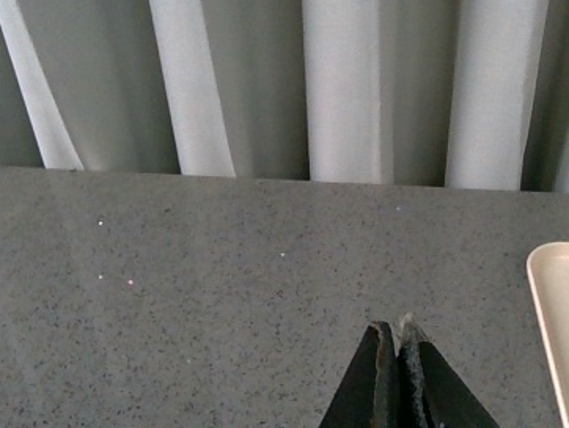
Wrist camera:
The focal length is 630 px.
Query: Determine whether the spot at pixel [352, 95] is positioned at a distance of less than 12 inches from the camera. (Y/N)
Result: N
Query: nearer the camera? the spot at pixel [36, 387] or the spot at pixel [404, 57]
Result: the spot at pixel [36, 387]
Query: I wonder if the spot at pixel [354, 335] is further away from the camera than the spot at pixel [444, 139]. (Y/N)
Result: N
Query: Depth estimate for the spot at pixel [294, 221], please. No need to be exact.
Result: 22 inches
